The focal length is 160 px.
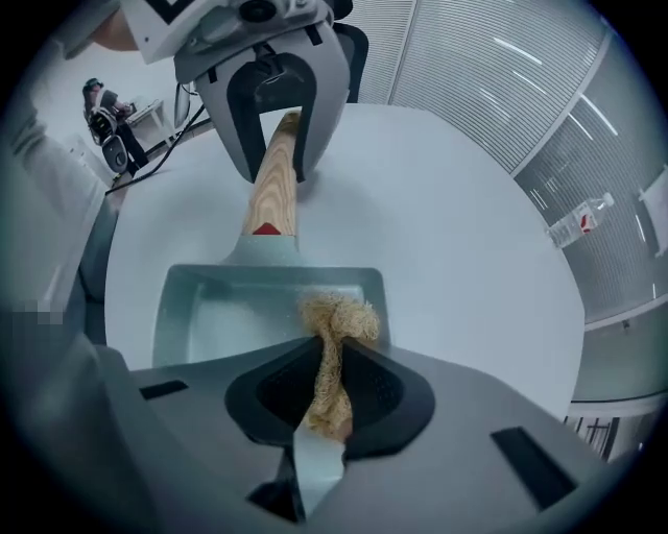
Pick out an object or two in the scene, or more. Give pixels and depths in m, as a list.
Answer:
- pan [225, 312]: 0.106 m

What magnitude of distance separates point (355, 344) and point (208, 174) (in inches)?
10.61

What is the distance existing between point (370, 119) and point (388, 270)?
0.356 m

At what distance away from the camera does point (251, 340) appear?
0.101 metres

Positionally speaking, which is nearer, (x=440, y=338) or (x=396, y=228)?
(x=440, y=338)

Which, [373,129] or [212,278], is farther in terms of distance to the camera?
[373,129]

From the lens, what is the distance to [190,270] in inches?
3.64

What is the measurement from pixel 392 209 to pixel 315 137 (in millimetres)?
114

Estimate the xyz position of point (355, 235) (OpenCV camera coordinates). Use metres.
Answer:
(0.018, -0.027, 0.147)

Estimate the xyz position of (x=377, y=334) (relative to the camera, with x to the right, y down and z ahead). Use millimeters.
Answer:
(31, 53, 110)

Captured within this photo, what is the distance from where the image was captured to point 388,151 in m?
0.217

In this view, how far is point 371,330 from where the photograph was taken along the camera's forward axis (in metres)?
0.110

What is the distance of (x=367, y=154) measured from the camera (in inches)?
8.08

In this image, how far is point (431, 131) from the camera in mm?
300

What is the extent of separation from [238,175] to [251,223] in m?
0.130

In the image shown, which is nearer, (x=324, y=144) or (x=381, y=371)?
(x=381, y=371)

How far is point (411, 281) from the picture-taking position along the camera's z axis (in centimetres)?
13.3

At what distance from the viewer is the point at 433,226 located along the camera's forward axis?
162 millimetres
